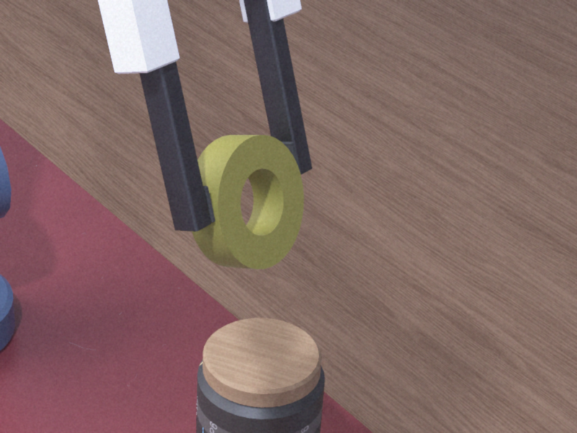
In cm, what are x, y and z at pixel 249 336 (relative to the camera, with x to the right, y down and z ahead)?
(-2.6, 7.9, 93.4)

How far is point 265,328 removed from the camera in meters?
0.942

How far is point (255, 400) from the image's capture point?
89.4cm

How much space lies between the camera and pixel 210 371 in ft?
2.970

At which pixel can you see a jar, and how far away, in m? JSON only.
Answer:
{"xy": [260, 379], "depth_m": 0.898}

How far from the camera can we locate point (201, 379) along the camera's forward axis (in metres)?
0.923

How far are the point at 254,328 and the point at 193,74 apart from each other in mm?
1959

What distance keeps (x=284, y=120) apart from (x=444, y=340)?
1.527m

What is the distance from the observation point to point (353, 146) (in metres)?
2.655

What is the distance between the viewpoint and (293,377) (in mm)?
902

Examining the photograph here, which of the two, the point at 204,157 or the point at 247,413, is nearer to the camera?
the point at 204,157

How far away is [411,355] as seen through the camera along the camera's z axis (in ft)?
7.044

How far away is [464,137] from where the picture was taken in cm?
270.7

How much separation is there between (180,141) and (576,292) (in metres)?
1.758

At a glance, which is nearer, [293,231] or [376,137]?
[293,231]

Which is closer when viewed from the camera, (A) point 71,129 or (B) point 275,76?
(B) point 275,76

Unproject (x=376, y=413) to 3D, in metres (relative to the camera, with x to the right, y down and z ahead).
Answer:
(0.126, 0.282, 2.033)

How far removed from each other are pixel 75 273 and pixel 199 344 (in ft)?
0.462
